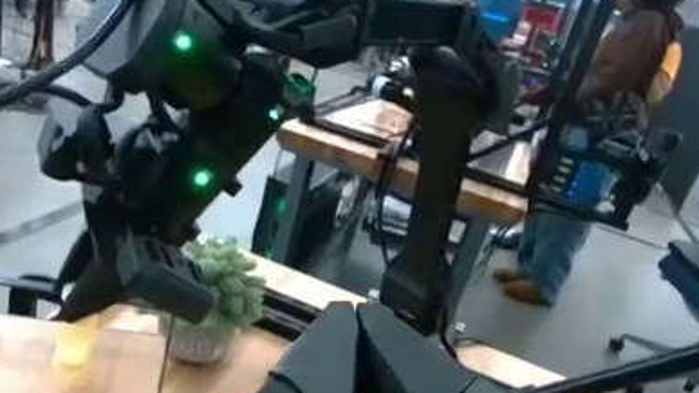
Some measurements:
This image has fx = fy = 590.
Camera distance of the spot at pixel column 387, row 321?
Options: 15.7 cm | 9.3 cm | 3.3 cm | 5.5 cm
9.3 cm
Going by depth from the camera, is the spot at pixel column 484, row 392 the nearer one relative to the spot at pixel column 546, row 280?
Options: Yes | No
Yes
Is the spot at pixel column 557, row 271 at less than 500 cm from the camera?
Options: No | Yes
Yes
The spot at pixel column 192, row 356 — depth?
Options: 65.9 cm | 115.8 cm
65.9 cm
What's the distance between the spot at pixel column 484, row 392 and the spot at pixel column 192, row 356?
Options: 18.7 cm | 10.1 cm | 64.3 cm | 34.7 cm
64.3 cm
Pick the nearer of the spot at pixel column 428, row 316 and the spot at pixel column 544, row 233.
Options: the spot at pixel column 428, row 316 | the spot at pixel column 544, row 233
the spot at pixel column 428, row 316
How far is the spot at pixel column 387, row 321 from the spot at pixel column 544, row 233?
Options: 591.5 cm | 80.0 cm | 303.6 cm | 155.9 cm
303.6 cm
